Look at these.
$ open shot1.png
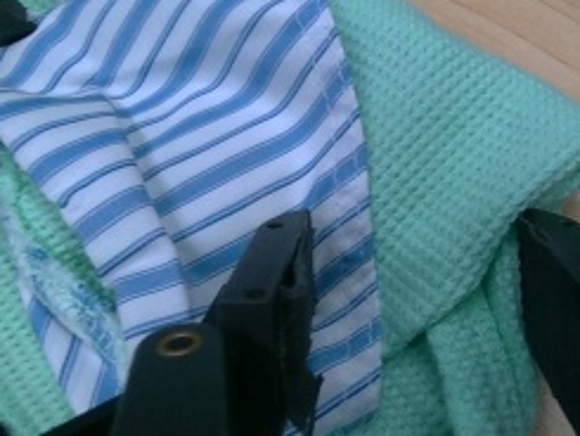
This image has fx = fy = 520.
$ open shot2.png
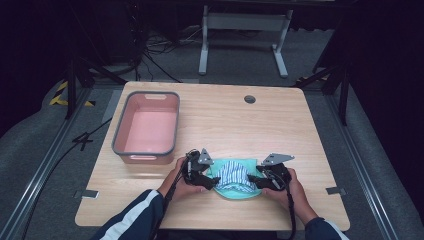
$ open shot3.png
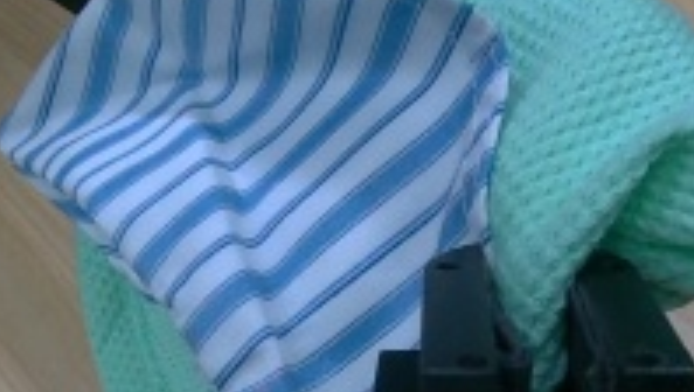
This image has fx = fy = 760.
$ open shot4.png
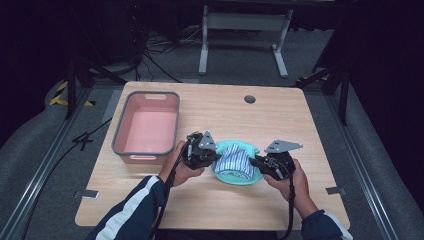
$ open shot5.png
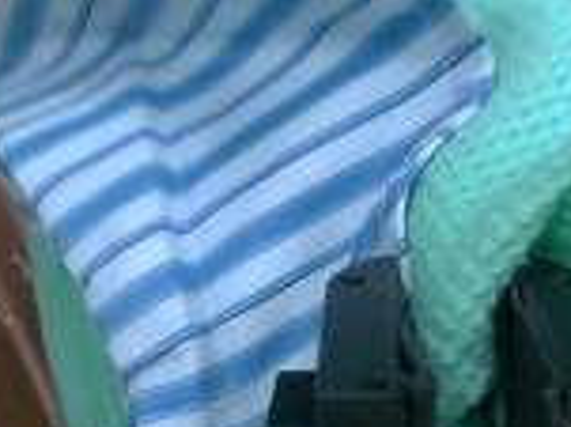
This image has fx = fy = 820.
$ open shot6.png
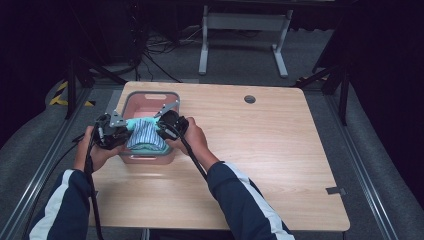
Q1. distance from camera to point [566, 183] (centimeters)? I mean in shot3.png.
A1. 8.9

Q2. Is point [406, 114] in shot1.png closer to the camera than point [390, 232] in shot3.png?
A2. yep

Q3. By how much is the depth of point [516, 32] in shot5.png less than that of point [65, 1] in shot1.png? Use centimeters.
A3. 2.4

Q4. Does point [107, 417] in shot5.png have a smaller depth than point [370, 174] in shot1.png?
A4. nope

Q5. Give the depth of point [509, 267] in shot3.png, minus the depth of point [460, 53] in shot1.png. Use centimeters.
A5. -2.0

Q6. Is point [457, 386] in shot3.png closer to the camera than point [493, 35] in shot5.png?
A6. yep

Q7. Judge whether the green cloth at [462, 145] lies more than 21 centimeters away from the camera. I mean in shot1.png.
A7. nope

